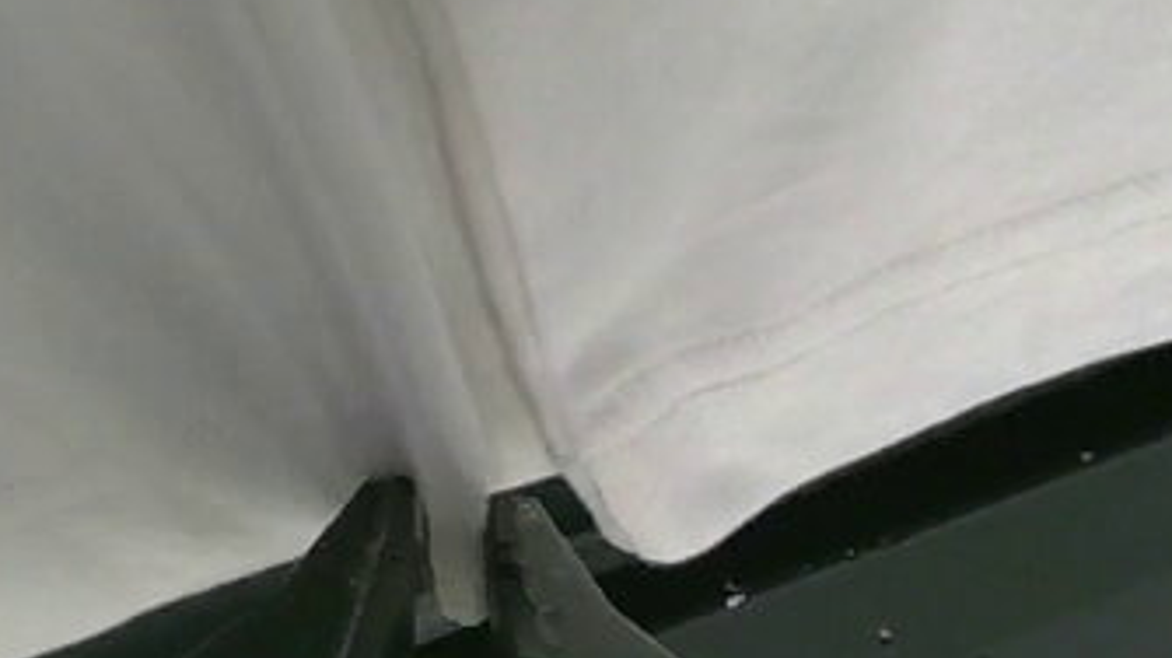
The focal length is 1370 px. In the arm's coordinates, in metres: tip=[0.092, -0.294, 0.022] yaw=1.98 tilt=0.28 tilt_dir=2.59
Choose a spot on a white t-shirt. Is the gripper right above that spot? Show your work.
White t-shirt: at (15, 82)
Spot straight below the gripper: (442, 501)
Gap right in the image ≈ -0.035 m
Gap up in the image ≈ 0.055 m
Image right, in the arm's axes = (cos(yaw), sin(yaw)) = (cos(1.98), sin(1.98)) = (-0.398, 0.917)
Image up, in the arm's axes = (-sin(yaw), cos(yaw)) = (-0.917, -0.398)
Move = gap right × image right + gap up × image up = -0.035 × (-0.398, 0.917) + 0.055 × (-0.917, -0.398) = (-0.037, -0.054) m
Target = tip + move = (0.092, -0.294) + (-0.037, -0.054) = (0.055, -0.348) m
Distance to move = √((-0.037)² + (-0.054)²) = 0.065 m
Lined up (within 0.02 m)? 0.065 ≥ 0.02, so no
